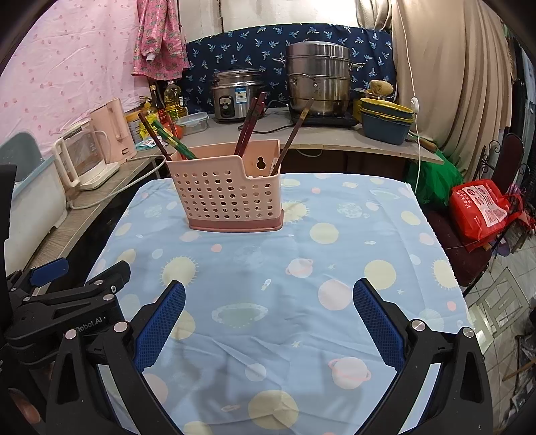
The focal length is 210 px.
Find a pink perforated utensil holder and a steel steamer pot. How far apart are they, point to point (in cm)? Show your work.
Pink perforated utensil holder: pixel (218, 197), depth ≈ 33.0 cm
Steel steamer pot: pixel (319, 68), depth ≈ 59.5 cm
Gap in the image plane ≈ 59.8 cm
Depth gap = 59.5 - 33.0 = 26.5 cm
Total distance = sqrt(gap in the image plane^2 + depth gap^2) = sqrt(59.8^2 + 26.5^2) = 65.4 cm
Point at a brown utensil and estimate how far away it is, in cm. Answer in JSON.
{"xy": [140, 115], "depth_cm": 25.0}
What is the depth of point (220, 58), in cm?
85.6
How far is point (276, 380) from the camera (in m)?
0.183
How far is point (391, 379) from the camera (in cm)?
16.0
